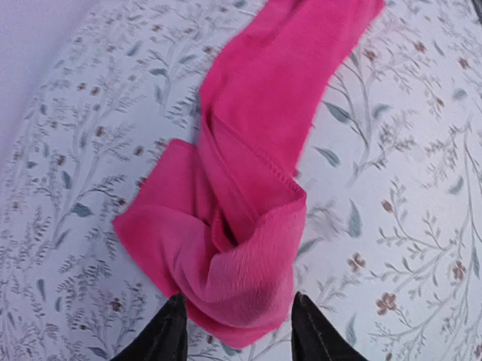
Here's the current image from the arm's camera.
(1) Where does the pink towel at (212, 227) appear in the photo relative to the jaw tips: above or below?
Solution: above
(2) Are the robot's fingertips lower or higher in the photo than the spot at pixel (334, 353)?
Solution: higher
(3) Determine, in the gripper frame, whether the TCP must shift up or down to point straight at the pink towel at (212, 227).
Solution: down
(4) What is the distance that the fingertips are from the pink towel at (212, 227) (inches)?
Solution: 4.8 inches
